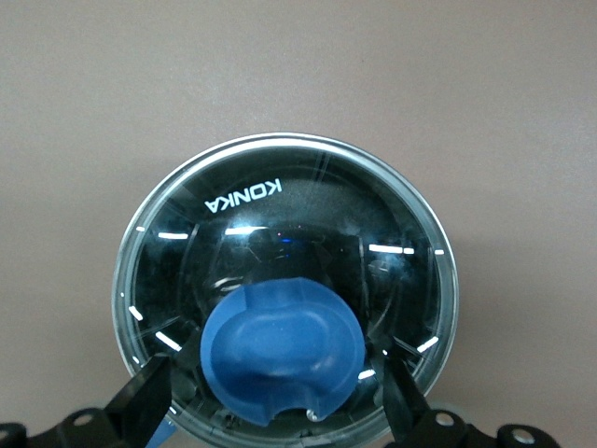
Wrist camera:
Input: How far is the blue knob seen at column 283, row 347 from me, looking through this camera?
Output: 0.133 metres
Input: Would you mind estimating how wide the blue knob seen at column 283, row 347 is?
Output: 0.063 metres
